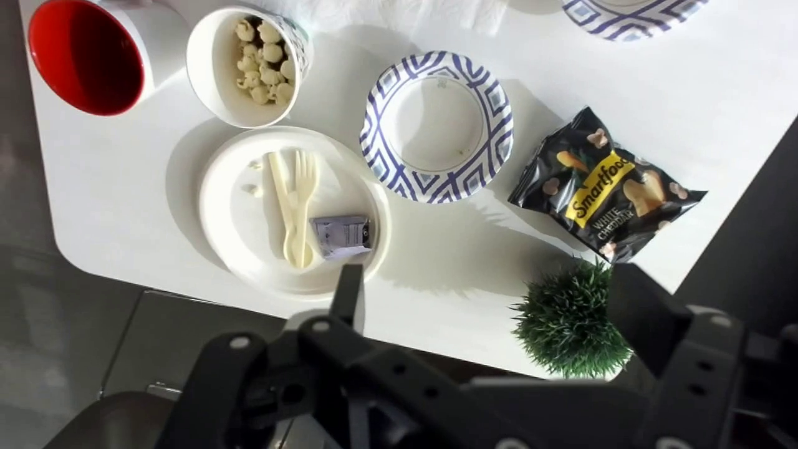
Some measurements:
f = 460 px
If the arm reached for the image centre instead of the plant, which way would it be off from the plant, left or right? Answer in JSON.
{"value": "left"}
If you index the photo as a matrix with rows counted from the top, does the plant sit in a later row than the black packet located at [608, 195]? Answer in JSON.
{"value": "yes"}
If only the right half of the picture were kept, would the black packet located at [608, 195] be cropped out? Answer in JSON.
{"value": "no"}
